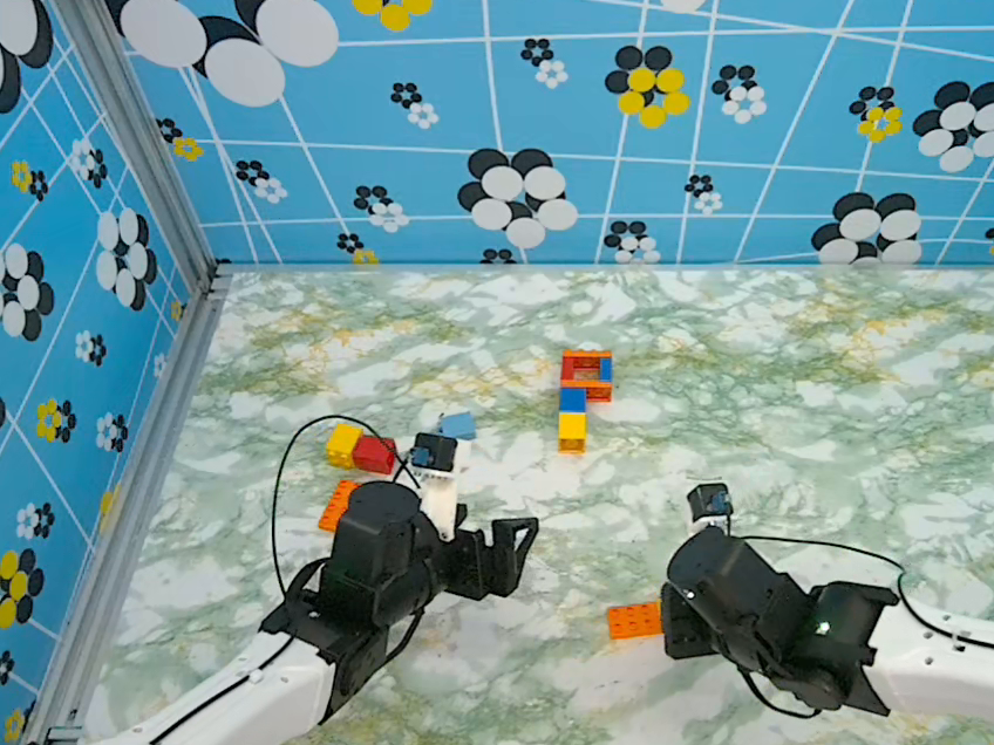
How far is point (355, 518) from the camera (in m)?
0.659
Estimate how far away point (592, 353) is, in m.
1.103
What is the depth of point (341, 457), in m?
1.006
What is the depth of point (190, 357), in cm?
115.6
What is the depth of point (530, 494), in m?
0.999
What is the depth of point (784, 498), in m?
0.995
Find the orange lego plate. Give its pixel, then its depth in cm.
(589, 370), 110.4 cm
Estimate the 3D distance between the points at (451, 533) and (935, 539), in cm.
55.2
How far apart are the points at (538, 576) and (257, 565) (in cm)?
30.8
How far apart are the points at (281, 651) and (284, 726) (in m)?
0.049
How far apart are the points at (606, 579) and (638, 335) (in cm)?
34.9
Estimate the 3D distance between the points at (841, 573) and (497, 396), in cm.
45.2
